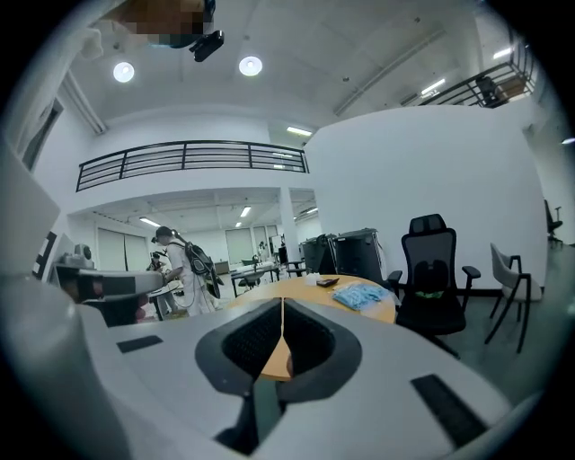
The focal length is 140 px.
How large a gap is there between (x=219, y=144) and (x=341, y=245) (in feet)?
10.59

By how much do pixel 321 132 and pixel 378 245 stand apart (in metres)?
2.77

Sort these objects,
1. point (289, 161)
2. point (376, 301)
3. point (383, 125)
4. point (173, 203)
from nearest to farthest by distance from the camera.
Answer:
point (376, 301), point (383, 125), point (173, 203), point (289, 161)

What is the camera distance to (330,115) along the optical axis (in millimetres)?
4302

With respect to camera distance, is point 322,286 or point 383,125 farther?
point 383,125

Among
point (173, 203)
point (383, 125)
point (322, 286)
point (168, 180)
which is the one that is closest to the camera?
point (322, 286)

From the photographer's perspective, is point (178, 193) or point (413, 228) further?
point (178, 193)

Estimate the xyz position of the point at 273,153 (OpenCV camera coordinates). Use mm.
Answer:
(-364, -1952, 3150)

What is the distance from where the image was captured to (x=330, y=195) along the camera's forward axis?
2.78 meters

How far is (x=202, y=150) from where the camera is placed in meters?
2.38

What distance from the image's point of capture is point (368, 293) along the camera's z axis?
0.57m

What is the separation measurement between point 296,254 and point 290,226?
23.74 inches

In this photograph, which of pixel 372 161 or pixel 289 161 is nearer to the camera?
pixel 372 161

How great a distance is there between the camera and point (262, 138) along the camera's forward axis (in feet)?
10.17

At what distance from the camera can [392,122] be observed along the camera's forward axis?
4.641ft

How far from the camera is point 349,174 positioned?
228.9 cm

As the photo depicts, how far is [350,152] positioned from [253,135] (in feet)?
7.90

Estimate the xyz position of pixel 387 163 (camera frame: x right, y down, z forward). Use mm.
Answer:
(1501, -1015, 1653)

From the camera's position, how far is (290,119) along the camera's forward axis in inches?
137.46

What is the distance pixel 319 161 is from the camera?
293.8cm

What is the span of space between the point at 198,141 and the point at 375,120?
344.9cm

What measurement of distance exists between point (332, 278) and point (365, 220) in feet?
5.17

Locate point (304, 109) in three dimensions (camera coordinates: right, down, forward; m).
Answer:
(0.556, -4.178, 3.744)
